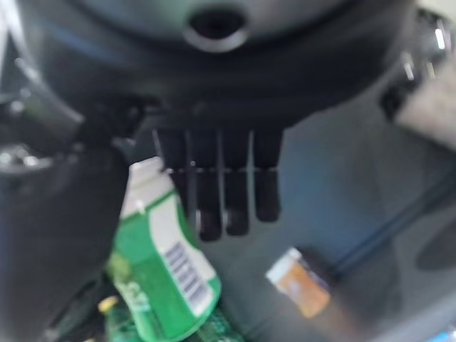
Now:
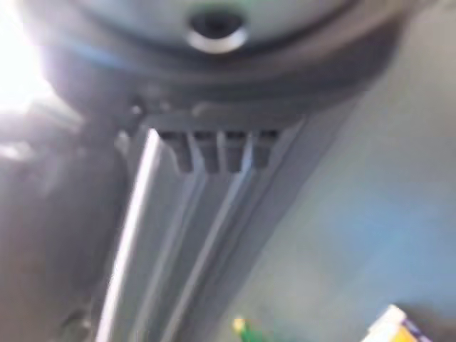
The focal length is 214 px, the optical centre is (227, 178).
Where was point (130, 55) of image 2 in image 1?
on the gripper
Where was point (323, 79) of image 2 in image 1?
on the gripper
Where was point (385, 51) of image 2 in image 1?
on the gripper
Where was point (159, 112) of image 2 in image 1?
on the gripper
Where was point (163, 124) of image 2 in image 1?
on the gripper
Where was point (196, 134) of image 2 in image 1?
on the gripper
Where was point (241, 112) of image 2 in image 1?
on the gripper
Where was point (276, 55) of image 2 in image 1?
on the gripper
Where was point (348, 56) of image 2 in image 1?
on the gripper
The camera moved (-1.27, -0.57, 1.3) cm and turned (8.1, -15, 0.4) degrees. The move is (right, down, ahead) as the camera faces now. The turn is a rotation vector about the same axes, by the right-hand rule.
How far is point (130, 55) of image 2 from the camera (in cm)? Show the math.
Same point in image 1: it moves with the camera, so can't triangulate
Depth ≈ 4.7 cm
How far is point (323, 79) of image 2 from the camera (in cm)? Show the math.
Same point in image 1: it moves with the camera, so can't triangulate
Depth ≈ 5.4 cm
